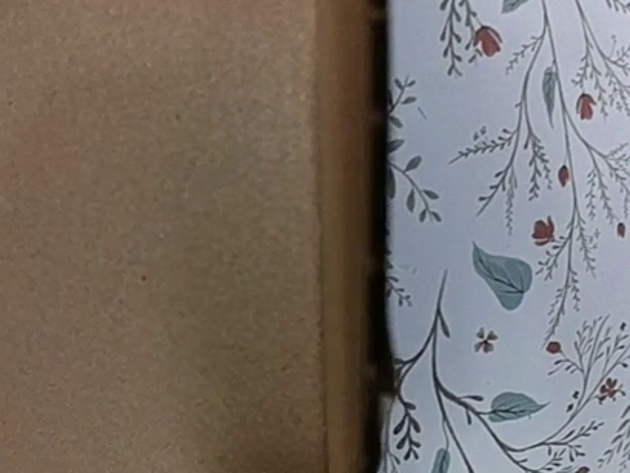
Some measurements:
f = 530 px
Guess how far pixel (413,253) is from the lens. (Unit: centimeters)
Approx. 18.3 cm

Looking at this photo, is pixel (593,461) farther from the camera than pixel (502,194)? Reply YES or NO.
YES

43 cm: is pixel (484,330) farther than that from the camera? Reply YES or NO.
NO

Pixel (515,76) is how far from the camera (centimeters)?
Approx. 18.2 cm

